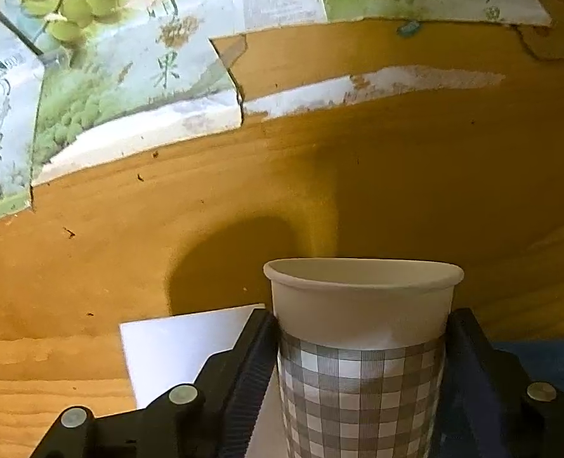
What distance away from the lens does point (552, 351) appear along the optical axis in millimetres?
121

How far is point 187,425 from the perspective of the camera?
0.244ft

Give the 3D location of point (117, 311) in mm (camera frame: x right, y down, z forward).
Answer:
(-92, 44, 197)

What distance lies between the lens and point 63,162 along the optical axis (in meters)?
0.22

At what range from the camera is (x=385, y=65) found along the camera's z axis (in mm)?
202

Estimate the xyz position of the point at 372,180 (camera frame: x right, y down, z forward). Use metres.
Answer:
(0.045, -0.024, 0.191)

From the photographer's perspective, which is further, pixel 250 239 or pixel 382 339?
pixel 250 239

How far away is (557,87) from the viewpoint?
0.611 ft

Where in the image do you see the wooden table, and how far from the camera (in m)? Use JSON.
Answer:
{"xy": [40, 301], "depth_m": 0.205}

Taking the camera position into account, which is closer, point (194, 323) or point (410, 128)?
point (194, 323)

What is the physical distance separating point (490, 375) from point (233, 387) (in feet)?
0.20

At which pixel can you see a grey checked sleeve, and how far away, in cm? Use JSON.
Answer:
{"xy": [361, 384], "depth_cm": 9.8}

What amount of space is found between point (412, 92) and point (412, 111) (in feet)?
0.04

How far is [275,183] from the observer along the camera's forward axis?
0.20 meters

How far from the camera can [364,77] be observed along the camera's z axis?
7.95 inches

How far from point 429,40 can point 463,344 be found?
0.18 metres

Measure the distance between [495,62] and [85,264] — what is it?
269mm

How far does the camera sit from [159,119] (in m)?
0.21

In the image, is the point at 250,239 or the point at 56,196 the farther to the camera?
the point at 56,196
